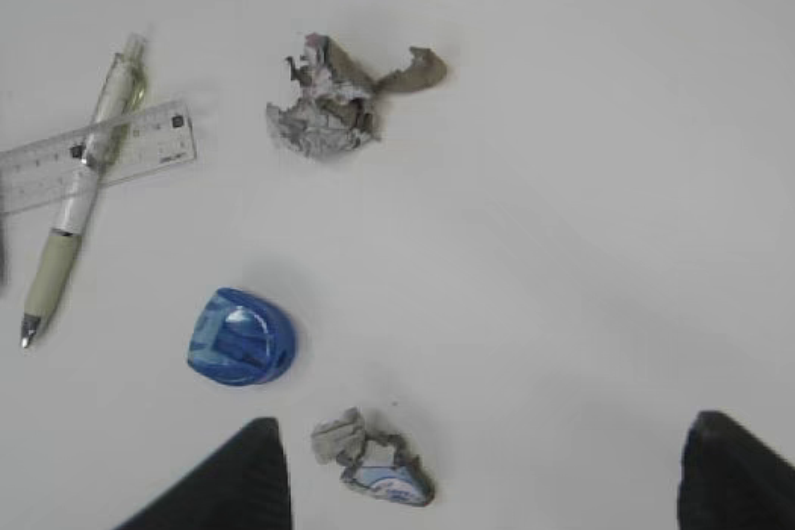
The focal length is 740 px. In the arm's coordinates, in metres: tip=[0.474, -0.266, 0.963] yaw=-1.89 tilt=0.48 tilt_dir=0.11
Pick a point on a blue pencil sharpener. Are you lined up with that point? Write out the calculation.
Blue pencil sharpener: pixel (244, 339)
Going straight down, the gripper lands at: (566, 348)
Offset right in the image: about -0.131 m
Offset up in the image: about 0.003 m
Image right, in the arm's axes = (cos(yaw), sin(yaw)) = (cos(-1.89), sin(-1.89)) = (-0.314, -0.949)
Image up, in the arm's axes = (-sin(yaw), cos(yaw)) = (0.949, -0.314)
Move = offset right * image right + offset up * image up = -0.131 * (-0.314, -0.949) + 0.003 * (0.949, -0.314) = (0.044, 0.123) m
New position = tip + move = (0.474, -0.266) + (0.044, 0.123) = (0.518, -0.143) m
Length of the move = sqrt(0.044^2 + 0.123^2) = 0.131 m
Lined up (within 0.02 m)? 0.131 >= 0.02, so no
